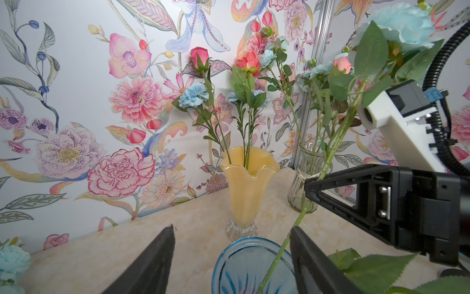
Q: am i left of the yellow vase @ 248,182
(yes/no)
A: yes
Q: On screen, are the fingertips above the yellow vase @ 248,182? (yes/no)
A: No.
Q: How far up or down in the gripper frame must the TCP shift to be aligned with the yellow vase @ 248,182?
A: The gripper should go 5.5 in down.
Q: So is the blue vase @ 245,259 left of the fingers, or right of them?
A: My answer: right.
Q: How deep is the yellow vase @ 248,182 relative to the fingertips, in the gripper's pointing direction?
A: About 8.5 in along the axis.
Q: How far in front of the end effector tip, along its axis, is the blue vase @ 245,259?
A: The blue vase @ 245,259 is 2.1 in ahead.
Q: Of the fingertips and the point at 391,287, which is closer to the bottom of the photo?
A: The point at 391,287 is closer to the bottom edge than the fingertips.
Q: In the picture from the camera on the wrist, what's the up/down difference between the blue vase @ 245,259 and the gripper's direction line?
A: Estimate: 4.6 in down.
